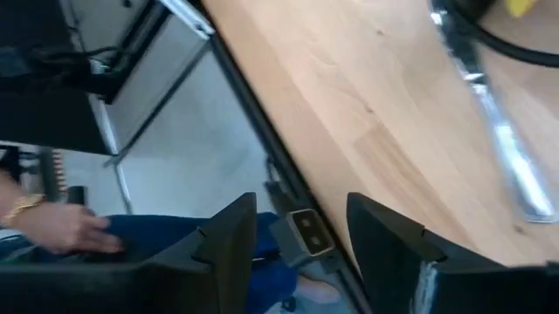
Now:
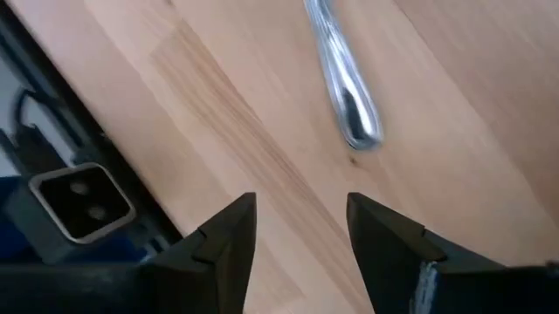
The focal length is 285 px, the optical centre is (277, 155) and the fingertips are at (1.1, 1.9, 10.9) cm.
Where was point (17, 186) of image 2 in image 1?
[278, 216]
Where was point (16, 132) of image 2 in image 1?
[272, 184]
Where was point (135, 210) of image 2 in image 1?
[332, 245]
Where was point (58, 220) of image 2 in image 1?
[302, 240]
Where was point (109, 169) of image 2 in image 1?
[318, 214]
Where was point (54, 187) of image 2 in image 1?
[296, 220]
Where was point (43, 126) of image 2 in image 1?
[280, 182]
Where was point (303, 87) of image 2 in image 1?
[474, 168]
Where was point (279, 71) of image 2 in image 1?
[454, 156]
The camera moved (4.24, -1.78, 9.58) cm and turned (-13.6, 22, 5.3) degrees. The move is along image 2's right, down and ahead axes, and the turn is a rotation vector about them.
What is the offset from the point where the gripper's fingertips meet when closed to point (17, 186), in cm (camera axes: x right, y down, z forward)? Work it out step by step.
Same point in image 1: (278, 216)
Lens distortion: small
Without the rotation = (278, 216) rotated by (13.6, -22, -5.3) degrees = (167, 154)
Parallax in x = 167 − 17 = 150 px
Pixels from centre = 167 − 277 = -110 px
Depth = (focal length × move right − pixels from centre × move ahead) / parallax = (285 × 4.24 − (-110) × 9.58) / 150 = (1208.4 − (-1053.8)) / 150 = 2262.2 / 150 = 15.1 cm
Right of the camera ≈ -14.0 cm
Down from the camera ≈ 1.7 cm
From the fingertips = (right, down, depth) − fingertips = (-14.0, 1.7, 15.1) − (1.1, 1.9, 10.9) = (-15.1, -0.2, 4.2) cm
Between the fingers? no
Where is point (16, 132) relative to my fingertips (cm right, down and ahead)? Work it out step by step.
Same point in image 1: (272, 184)
Lens distortion: small
Without the rotation = (272, 184) rotated by (13.6, -22, -5.3) degrees = (155, 121)
Parallax in x = 155 − 16 = 139 px
Pixels from centre = 155 − 277 = -122 px
Depth = (focal length × move right − pixels from centre × move ahead) / parallax = (285 × 4.24 − (-122) × 9.58) / 139 = (1208.4 − (-1168.76)) / 139 = 2377.16 / 139 = 17.1 cm
Right of the camera ≈ -15.9 cm
Down from the camera ≈ -1.4 cm
From the fingertips = (right, down, depth) − fingertips = (-15.9, -1.4, 17.1) − (1.1, 1.9, 10.9) = (-17.0, -3.3, 6.2) cm
Between the fingers? no
